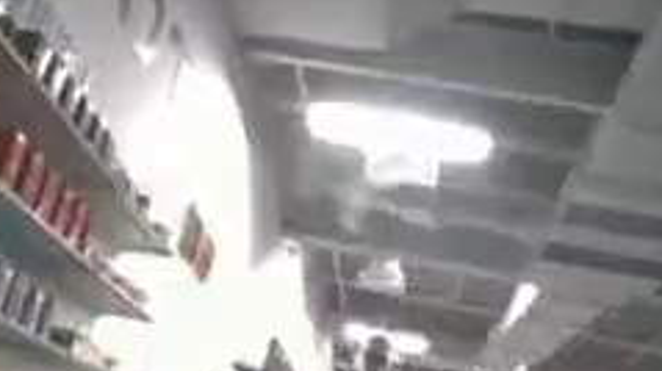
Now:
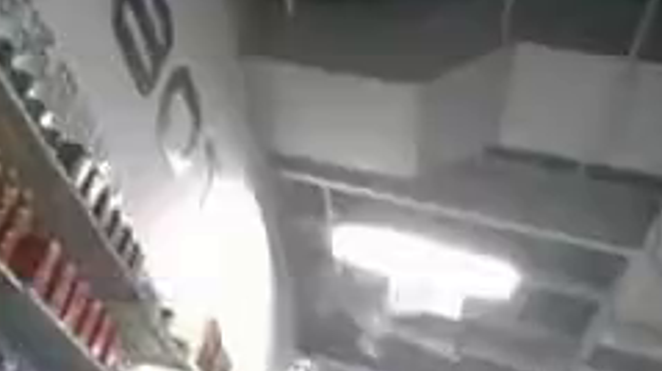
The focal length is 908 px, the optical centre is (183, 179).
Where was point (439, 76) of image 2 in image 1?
out of view
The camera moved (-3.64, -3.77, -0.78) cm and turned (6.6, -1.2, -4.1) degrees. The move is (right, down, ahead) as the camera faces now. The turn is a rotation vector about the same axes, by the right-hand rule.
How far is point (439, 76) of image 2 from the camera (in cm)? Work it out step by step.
Match in image 1: out of view, so can't triangulate
Depth: about 348.4 cm
